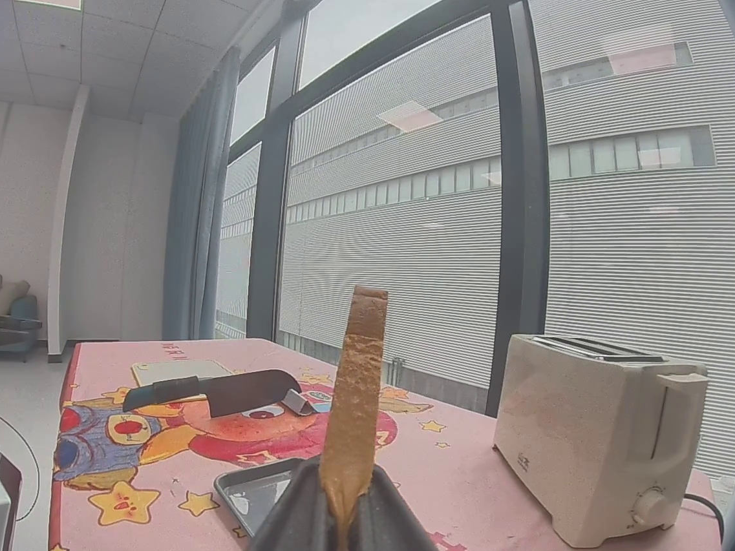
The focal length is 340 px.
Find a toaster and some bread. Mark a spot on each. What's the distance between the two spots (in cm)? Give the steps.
Toaster: at (599, 448), depth ≈ 20.7 cm
Bread: at (355, 402), depth ≈ 8.4 cm
Gap in the image plane ≈ 21.6 cm
Depth gap = 20.7 - 8.4 = 12.3 cm
Distance = √(gap in the image plane² + depth gap²) = √(21.6² + 12.3²) = 24.9 cm
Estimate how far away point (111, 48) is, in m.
2.166
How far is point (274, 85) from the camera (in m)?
1.892
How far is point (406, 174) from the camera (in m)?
1.197
